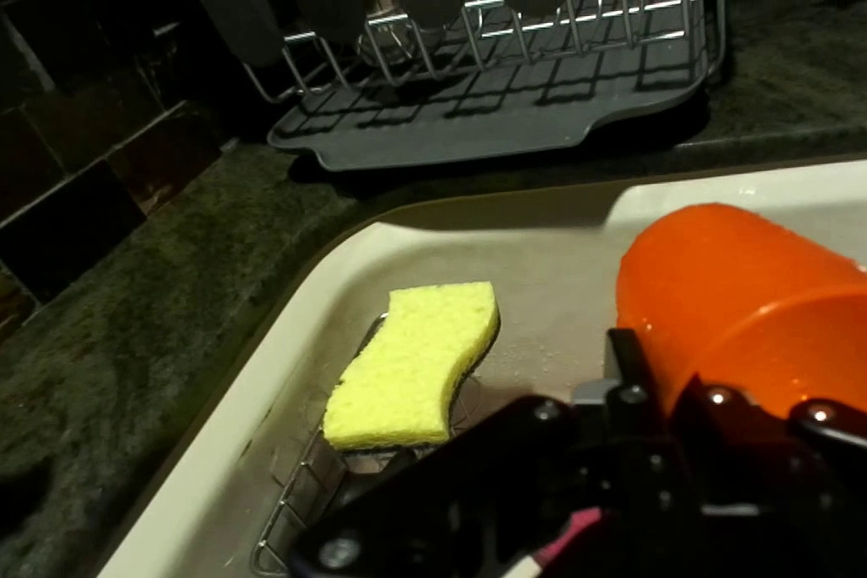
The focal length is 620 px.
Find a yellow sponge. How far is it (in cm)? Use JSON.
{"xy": [419, 363], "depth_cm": 34.3}
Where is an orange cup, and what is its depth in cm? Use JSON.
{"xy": [731, 278], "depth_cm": 15.0}
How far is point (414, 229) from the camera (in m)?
0.430
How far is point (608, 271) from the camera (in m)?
0.425
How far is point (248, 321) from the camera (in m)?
0.333
